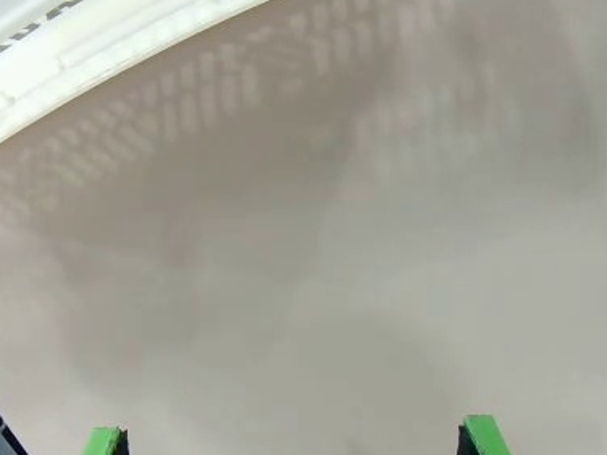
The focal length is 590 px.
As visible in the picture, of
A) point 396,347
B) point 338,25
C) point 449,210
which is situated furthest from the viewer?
point 396,347

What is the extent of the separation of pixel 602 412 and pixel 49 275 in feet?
1.156

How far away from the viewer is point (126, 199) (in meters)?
0.308

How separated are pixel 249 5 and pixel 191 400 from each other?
227 mm

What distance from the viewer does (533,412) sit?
0.327m

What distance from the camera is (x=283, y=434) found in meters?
0.341

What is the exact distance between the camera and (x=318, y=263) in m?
0.311

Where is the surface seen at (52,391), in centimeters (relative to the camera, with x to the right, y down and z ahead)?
(-16.3, 10.4, 34.4)

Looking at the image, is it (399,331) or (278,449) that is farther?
(278,449)

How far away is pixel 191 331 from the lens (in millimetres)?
326

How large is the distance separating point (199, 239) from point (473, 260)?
14.8 centimetres

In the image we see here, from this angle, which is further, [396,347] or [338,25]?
[396,347]

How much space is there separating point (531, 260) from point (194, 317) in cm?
19.0

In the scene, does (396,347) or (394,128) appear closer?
(394,128)

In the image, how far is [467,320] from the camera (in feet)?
1.032

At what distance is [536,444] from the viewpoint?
0.333 meters

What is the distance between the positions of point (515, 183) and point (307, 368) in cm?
15.5

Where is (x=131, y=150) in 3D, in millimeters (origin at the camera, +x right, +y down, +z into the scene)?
(-91, -42, 301)

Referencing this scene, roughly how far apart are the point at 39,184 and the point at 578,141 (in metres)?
0.296

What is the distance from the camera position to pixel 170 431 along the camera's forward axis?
13.61 inches

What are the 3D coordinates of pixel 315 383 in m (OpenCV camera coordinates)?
(0.007, 0.090, 0.330)

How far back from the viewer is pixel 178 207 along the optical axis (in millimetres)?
308

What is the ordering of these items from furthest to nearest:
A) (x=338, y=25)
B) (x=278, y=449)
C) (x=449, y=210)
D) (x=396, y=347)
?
(x=278, y=449) > (x=396, y=347) > (x=449, y=210) > (x=338, y=25)
